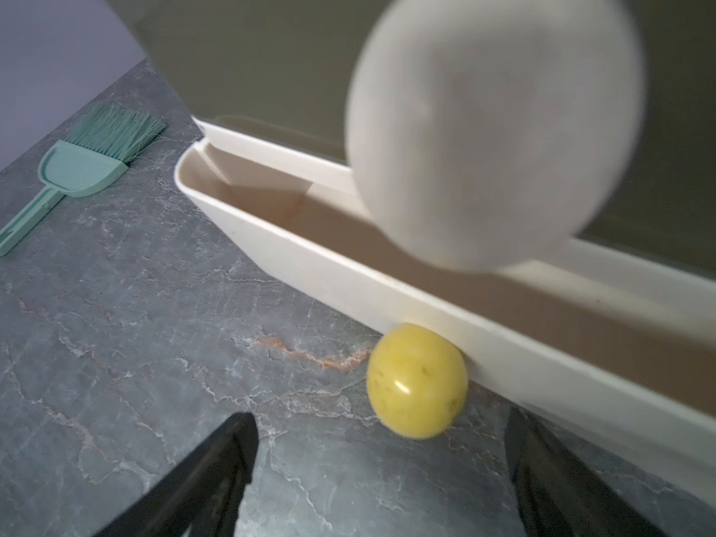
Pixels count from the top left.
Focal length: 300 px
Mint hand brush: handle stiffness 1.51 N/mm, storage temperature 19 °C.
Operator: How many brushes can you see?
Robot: There is one brush in view.
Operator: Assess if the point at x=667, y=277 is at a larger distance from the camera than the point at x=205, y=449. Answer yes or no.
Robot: no
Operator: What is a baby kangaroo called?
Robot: A joey
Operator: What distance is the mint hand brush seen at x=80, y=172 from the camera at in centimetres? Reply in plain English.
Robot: The camera sees the mint hand brush seen at x=80, y=172 at a depth of 34.9 centimetres.
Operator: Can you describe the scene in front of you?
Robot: A dark grey, stone-like surface with pale and rusty veins holds a mint-green hand brush and a rounded yellow object. The yellow object is next to a long cream-coloured, open-topped bin or tray attached to a dark panel. A blurry, rounded white object is close to the camera, and two dark gripper fingers show at the bottom.
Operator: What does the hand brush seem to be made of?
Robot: It seems to be made of plastic, including its bristles.
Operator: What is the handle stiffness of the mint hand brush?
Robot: The handle stiffness of the mint hand brush is 1.51 N/mm.
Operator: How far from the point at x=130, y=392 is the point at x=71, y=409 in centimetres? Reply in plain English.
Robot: A string stretched from the point at x=71, y=409 to the point at x=130, y=392 would measure 4.6 centimetres.
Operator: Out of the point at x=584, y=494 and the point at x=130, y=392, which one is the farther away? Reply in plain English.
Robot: Between the point at x=584, y=494 and the point at x=130, y=392, the one lying at greater depth is the point at x=130, y=392.
